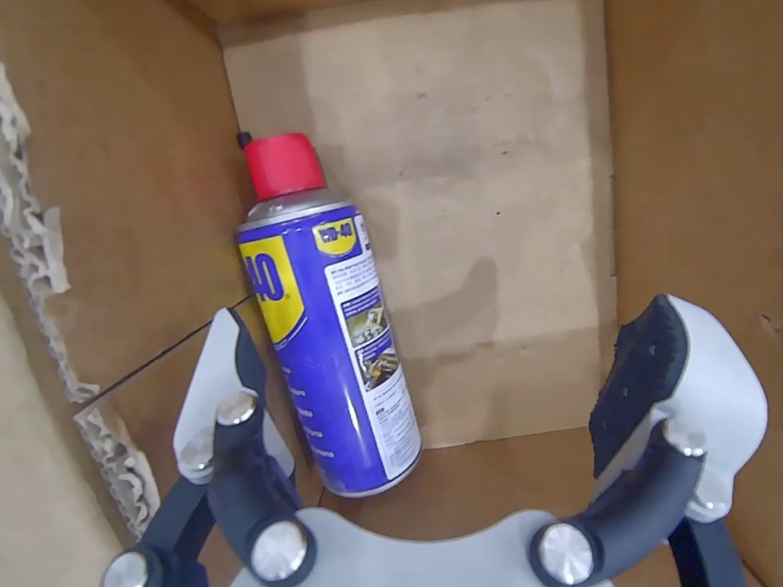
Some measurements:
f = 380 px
Can you tell me whether the red cap near x=284, y=161 or the spray can near x=303, y=243 is smaller in real life? red cap
Ignoring horizontal offset, is the spray can near x=303, y=243 down or up from the box near x=584, y=104 in the frame? down
Across the image, toward the spray can near x=303, y=243, which way does the box near x=584, y=104 need to go? Left or right? left
The red cap near x=284, y=161 is fixed in place; which horizontal direction should the box near x=584, y=104 be shifted to reach it? left
